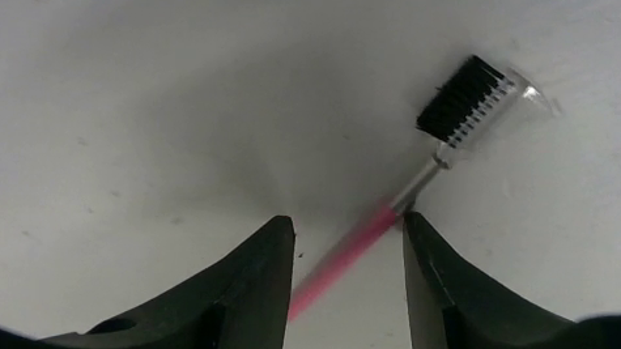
Could you tell me how far to the left or right the pink stick at pixel (365, 237) is from the fingers?
Answer:
Right by 0.5 cm
Could you tell me how far to the left or right the pink-handled brush at pixel (477, 94) is from the fingers?
Answer:
Right by 3.2 cm
Ignoring left-right and up-down, how far ahead of the fingers along the approach axis is the pink-handled brush at pixel (477, 94)?
Answer:
1.0 cm
